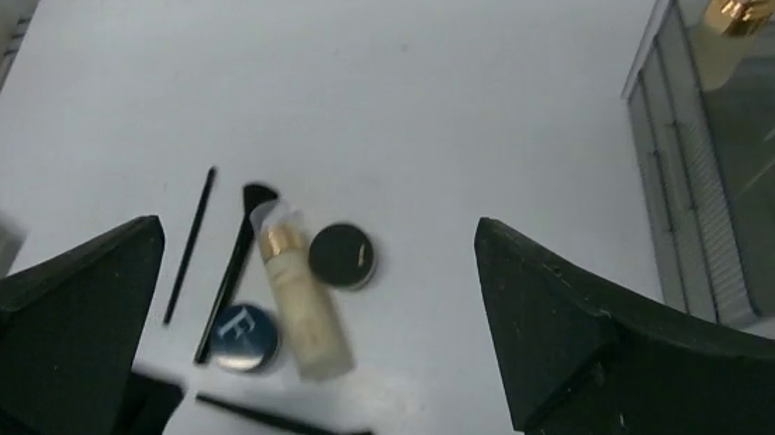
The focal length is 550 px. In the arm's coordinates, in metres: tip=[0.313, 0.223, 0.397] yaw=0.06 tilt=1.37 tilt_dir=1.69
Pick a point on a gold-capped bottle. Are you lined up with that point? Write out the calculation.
Gold-capped bottle: pixel (736, 7)
Where the gripper would land if it went straight down: (454, 383)
Offset right in the picture ≈ 0.214 m
Offset up in the picture ≈ 0.197 m
Picture right, in the arm's axes = (cos(yaw), sin(yaw)) = (cos(0.06), sin(0.06)) = (0.998, 0.060)
Picture up, in the arm's axes = (-sin(yaw), cos(yaw)) = (-0.060, 0.998)
Move = offset right × picture right + offset up × picture up = 0.214 × (0.998, 0.060) + 0.197 × (-0.060, 0.998) = (0.202, 0.209) m
Goal = tip + move = (0.313, 0.223) + (0.202, 0.209) = (0.515, 0.432) m
Distance to move = √(0.202² + 0.209²) = 0.291 m
Lined up (within 0.02 m)? 0.291 ≥ 0.02, so no
